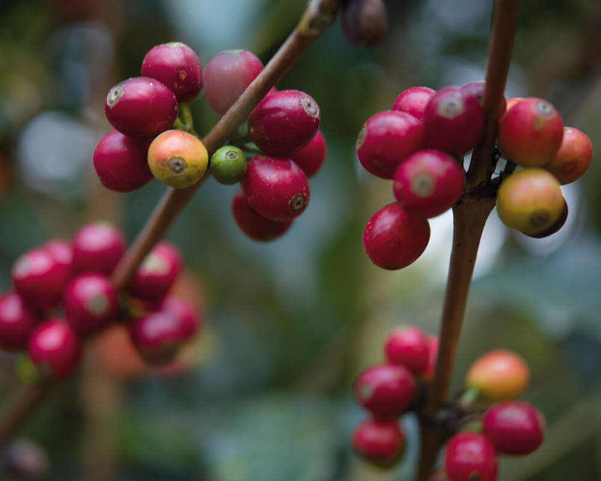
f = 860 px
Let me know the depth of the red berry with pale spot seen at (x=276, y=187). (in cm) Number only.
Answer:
18.0
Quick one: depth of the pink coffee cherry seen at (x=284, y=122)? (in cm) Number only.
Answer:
17.6
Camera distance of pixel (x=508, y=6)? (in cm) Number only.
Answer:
15.0
